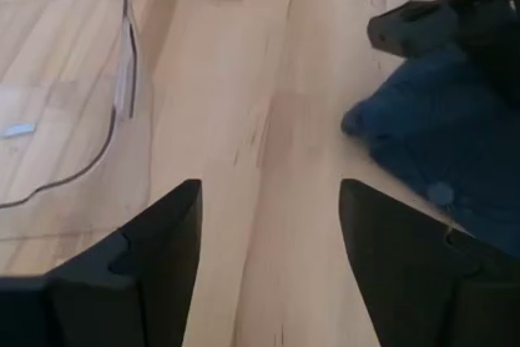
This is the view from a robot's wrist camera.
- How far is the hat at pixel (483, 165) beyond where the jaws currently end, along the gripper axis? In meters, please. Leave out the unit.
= 0.154
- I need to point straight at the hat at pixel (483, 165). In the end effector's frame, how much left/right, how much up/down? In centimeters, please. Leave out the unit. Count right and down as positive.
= [15.8, 6.1]
